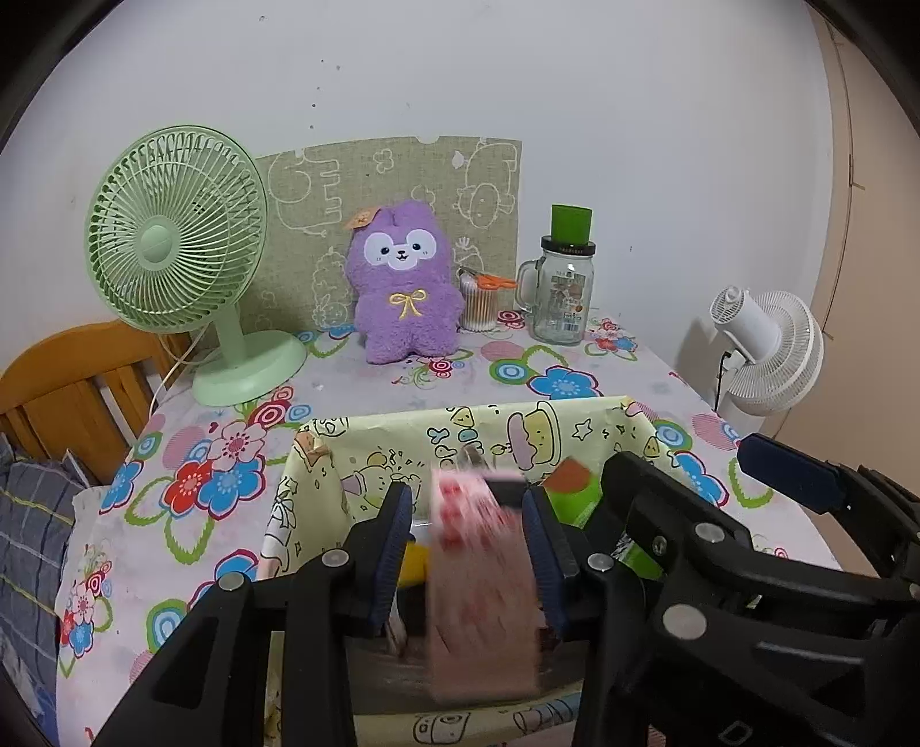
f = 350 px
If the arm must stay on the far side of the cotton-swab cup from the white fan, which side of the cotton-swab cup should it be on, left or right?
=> left
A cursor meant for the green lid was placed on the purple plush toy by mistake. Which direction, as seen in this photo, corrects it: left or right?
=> right
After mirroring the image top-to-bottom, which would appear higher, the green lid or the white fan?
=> the white fan
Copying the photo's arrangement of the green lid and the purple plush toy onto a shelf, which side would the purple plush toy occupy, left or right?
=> left
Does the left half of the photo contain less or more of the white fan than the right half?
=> less
